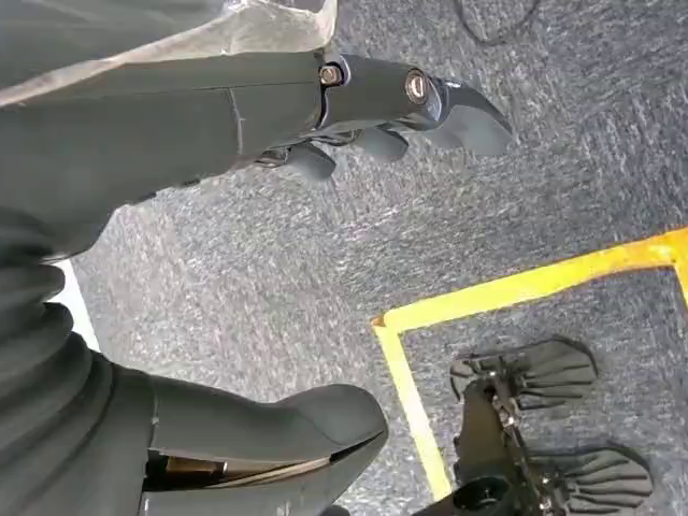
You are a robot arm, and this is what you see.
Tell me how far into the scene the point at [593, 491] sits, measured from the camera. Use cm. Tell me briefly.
The distance between the lens and the point at [593, 491] is 64.4cm.
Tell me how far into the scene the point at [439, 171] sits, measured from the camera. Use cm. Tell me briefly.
The distance between the lens and the point at [439, 171] is 71.9cm.
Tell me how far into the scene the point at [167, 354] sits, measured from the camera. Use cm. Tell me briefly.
The distance between the lens and the point at [167, 354] is 135.9cm.
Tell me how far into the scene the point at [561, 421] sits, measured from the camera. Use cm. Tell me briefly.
The distance between the lens and the point at [561, 421] is 67.1cm.
